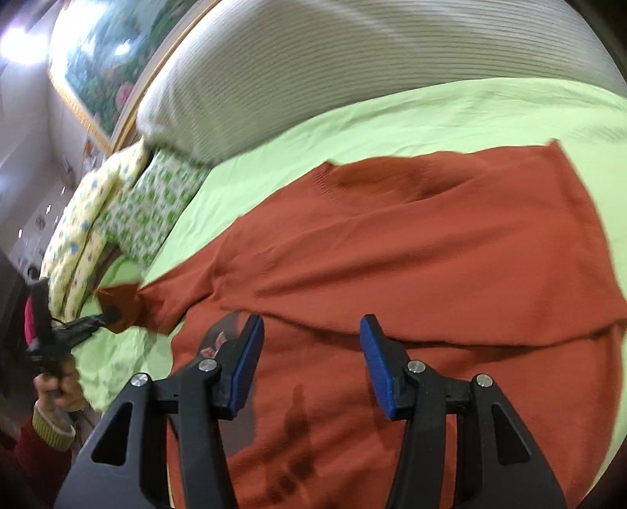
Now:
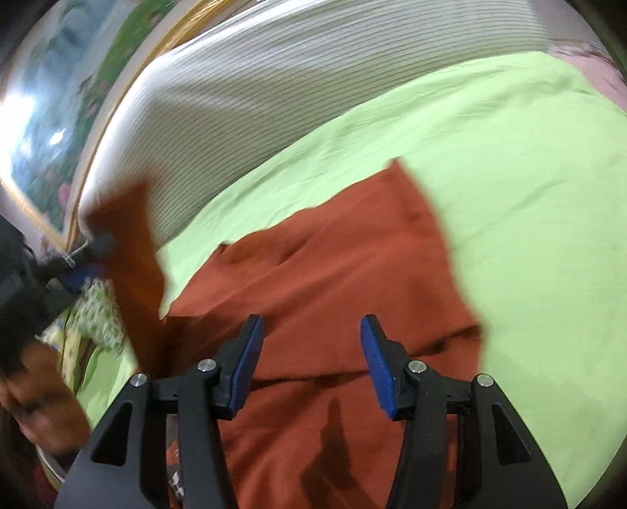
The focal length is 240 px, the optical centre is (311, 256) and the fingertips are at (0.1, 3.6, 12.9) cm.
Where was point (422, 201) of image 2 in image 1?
[582, 188]
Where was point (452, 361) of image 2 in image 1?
[601, 353]
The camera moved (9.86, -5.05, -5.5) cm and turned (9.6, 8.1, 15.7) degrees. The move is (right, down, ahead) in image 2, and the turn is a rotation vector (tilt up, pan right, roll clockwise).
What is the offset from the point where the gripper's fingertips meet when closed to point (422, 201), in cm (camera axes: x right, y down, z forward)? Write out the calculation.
In image 1: (582, 188)
Lens distortion: too large to triangulate
Depth by eye: about 19.3 cm
Right of the camera: about 9.9 cm
Down from the camera: about -4.9 cm
From the fingertips = (right, down, depth) - fingertips = (9.9, -4.9, 19.3) - (0.1, 3.6, 12.9) = (9.8, -8.5, 6.4) cm
Between the fingers? no
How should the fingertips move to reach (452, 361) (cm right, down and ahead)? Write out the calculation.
In image 1: (601, 353)
Lens distortion: too large to triangulate
Depth by eye: about 11.8 cm
Right of the camera: about 8.6 cm
Down from the camera: about 6.5 cm
From the fingertips = (right, down, depth) - fingertips = (8.6, 6.5, 11.8) - (0.1, 3.6, 12.9) = (8.5, 2.9, -1.1) cm
Between the fingers? no
